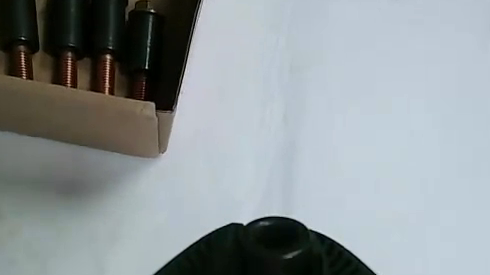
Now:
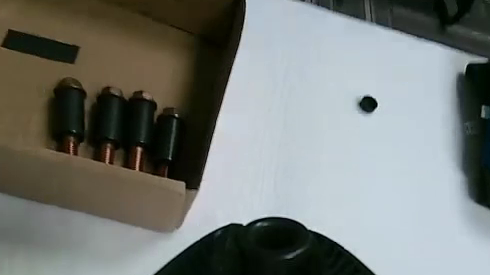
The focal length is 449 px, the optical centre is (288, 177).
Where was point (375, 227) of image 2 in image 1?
[406, 141]
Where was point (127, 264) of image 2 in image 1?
[106, 200]
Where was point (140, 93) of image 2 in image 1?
out of view
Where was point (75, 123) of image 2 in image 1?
[25, 28]
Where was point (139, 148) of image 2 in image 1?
[108, 56]
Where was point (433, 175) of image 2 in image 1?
[480, 71]
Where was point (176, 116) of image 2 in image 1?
[152, 12]
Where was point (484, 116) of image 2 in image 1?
out of view
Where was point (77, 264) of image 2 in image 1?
[46, 203]
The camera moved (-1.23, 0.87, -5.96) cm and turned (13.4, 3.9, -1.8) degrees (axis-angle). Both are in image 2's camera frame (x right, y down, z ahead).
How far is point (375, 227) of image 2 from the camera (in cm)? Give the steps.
Same point in image 1: (406, 141)
Lens distortion: small
With the camera's turn undone = (406, 141) rotated by (-13.4, -3.9, 1.8) degrees = (374, 250)
Disparity in y = 250 - 227 = 23 px
Pixels from centre = 250 - 177 = 73 px
Depth = (focal length × move down - pixels from centre × move ahead) / disparity = (449 × 0.87 - 73 × (-5.96)) / 23 = (390.63 - (-435.08)) / 23 = 825.71 / 23 = 35.9 cm
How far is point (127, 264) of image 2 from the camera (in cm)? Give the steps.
Same point in image 1: (106, 200)
Lens distortion: small
With the camera's turn undone = (106, 200) rotated by (-13.4, -3.9, 1.8) degrees = (59, 304)
Disparity in x = 59 - 127 = -68 px
Pixels from centre = 59 - 288 = -229 px
Depth = (focal length × move right - pixels from centre × move ahead) / disparity = (449 × (-1.23) - (-229) × (-5.96)) / (-68) = (-552.27 - 1364.84) / (-68) = -1917.11 / (-68) = 28.2 cm
